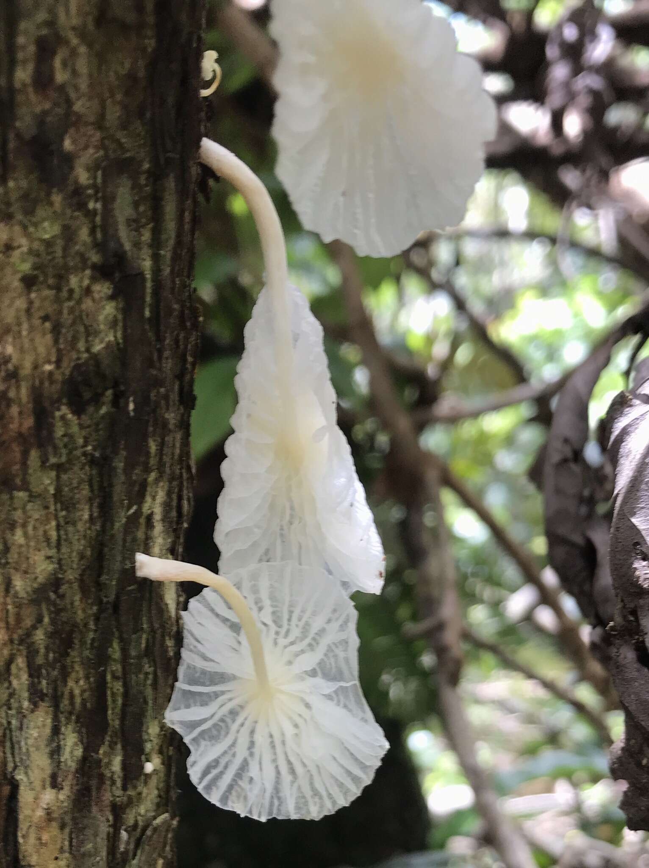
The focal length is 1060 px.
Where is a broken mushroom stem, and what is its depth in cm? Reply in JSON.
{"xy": [226, 592], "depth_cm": 13.8}
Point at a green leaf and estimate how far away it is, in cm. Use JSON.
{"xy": [212, 404], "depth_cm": 26.8}
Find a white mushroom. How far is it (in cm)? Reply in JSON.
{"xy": [287, 431], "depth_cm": 14.8}
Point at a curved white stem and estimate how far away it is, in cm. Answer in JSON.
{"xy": [266, 238], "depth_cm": 14.6}
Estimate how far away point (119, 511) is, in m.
0.14
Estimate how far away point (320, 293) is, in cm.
36.4
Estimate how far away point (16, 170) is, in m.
0.13
